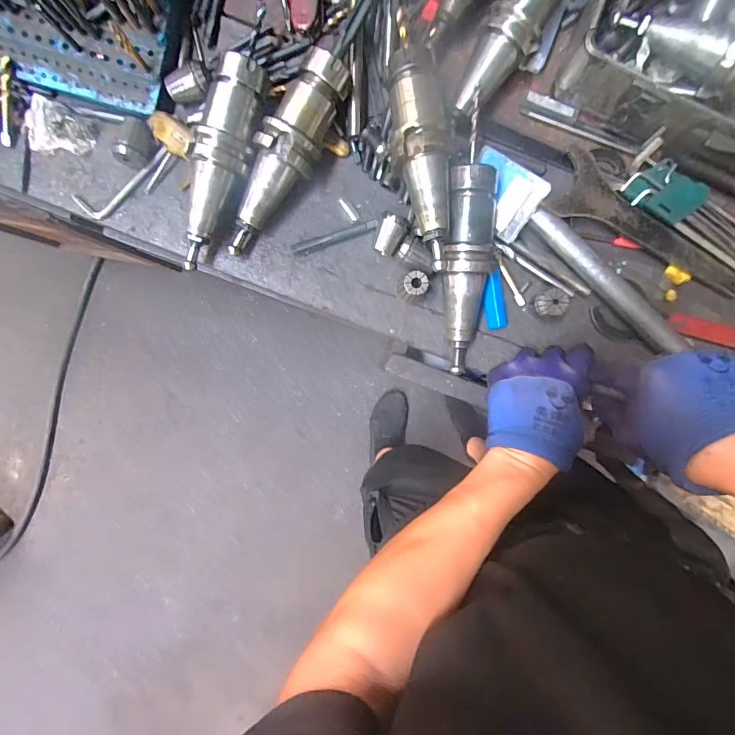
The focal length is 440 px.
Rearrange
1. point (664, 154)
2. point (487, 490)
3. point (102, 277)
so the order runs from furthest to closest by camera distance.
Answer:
point (102, 277) > point (664, 154) > point (487, 490)

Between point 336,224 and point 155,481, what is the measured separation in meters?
1.115

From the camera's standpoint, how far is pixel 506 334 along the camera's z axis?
470 mm

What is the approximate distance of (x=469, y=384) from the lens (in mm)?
510

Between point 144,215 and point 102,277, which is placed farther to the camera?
point 102,277

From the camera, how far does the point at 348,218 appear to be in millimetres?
454

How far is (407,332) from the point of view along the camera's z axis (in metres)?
0.466

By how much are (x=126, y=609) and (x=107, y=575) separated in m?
0.115

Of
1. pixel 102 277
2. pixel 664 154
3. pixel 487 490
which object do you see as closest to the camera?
pixel 487 490

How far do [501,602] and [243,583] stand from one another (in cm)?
118.8

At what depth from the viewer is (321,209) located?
1.500 feet

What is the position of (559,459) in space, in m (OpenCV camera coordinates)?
(0.182, 0.087, 0.413)

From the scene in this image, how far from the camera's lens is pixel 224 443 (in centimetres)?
128.1

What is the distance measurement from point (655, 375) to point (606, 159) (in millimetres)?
264

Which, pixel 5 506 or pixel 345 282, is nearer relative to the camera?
pixel 345 282

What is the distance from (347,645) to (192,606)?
1246 millimetres

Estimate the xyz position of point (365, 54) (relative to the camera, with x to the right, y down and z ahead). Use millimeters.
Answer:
(-2, -312, 436)

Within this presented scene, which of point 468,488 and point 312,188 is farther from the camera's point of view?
point 312,188

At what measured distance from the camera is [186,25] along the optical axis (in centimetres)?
42.6

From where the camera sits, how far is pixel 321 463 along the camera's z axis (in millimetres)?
1289

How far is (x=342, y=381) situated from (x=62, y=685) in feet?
4.235

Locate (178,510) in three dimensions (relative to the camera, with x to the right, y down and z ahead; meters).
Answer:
(-0.558, 0.421, 1.286)

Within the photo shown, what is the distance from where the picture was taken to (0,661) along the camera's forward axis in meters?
1.384
